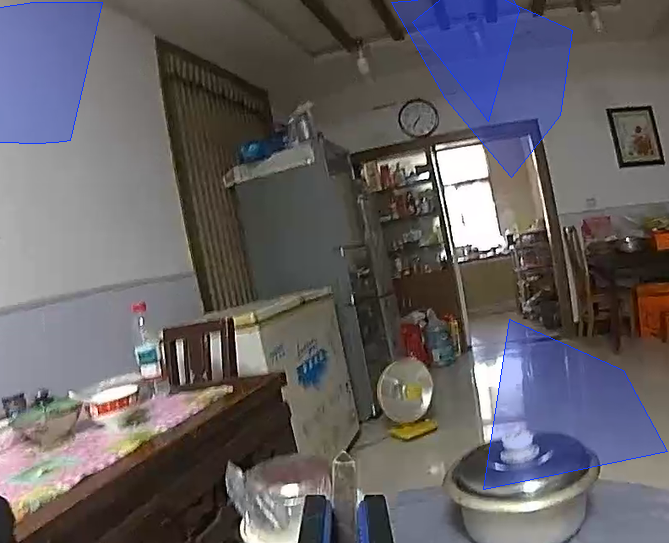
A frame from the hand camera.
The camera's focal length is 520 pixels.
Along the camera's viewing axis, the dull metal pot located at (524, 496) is 2 ft out.
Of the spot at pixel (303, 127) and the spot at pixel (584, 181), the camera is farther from the spot at pixel (584, 181).
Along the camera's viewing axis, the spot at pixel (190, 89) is 10 ft out.
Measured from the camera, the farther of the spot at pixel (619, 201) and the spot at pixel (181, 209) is the spot at pixel (619, 201).
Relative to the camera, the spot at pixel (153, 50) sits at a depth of 9 ft.
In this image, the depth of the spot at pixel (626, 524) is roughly 2 ft.
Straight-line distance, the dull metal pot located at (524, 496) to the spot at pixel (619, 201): 15 ft.
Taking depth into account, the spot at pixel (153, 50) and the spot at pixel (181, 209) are 3 ft apart.
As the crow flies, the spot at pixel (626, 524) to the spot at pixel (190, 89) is 11 ft.
